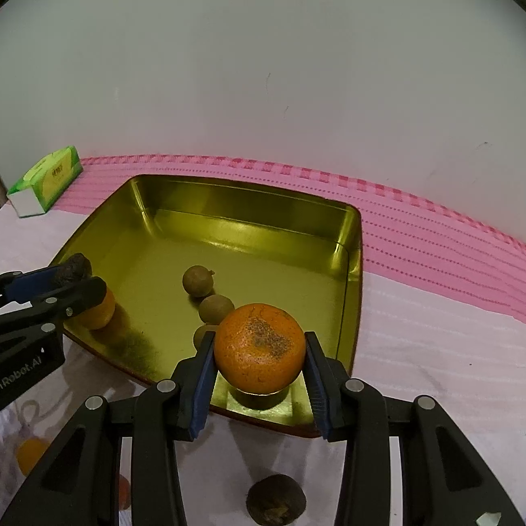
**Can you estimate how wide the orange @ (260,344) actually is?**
37 mm

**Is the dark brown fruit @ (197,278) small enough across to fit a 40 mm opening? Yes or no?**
yes

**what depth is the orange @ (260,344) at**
94 mm

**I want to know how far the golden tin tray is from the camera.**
227 mm

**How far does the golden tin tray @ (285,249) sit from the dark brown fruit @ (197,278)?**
88 mm

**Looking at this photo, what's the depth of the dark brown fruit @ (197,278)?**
180 mm

